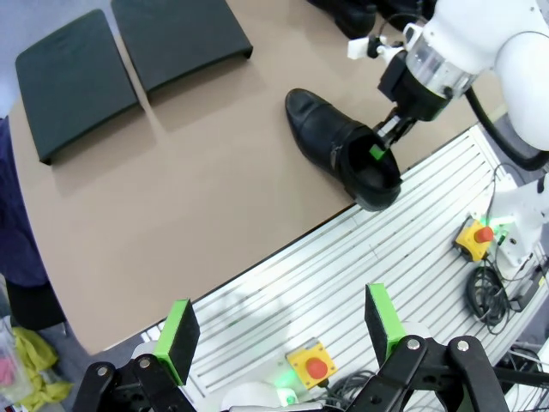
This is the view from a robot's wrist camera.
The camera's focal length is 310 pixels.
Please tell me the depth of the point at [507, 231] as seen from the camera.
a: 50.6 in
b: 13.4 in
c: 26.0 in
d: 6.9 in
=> c
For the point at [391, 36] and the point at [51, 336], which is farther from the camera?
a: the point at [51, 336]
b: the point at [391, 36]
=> a
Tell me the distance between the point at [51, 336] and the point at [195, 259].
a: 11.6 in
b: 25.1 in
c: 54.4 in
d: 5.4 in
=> c
